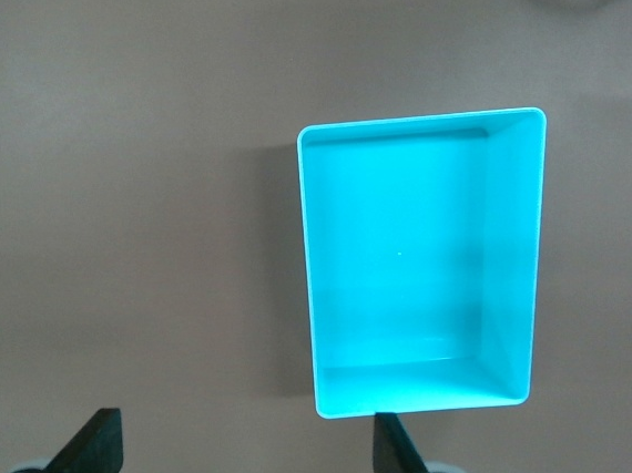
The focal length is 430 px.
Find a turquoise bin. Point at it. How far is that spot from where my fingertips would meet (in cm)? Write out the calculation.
Where the fingertips would meet: at (251, 419), depth ≈ 16.4 cm
Turquoise bin: at (421, 206), depth ≈ 53.3 cm
Ahead = object depth − fingertip depth = 53.3 − 16.4 = 36.9 cm
Right of the fingertips ≈ 18.7 cm
Down from the fingertips ≈ -13.0 cm
Total distance = √(ahead² + right² + down²) = √(36.9² + 18.7² + (-13.0)²) = 43.4 cm
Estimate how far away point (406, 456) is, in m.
0.117
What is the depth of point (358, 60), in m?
0.494
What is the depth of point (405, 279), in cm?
55.5
